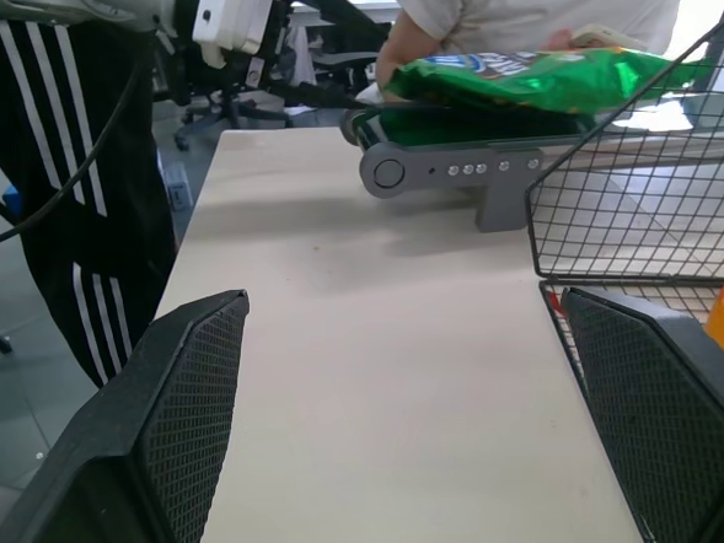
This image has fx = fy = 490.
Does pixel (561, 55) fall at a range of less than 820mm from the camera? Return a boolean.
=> True
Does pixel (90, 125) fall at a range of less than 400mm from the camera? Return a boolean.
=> False
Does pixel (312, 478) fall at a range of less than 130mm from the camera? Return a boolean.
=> False
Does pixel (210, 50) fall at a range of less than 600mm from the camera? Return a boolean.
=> True
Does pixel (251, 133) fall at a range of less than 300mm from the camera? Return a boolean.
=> False
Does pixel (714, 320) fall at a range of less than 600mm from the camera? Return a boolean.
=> True
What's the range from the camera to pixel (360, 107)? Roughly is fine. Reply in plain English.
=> Seen from the camera, pixel (360, 107) lies at a depth of 421mm.
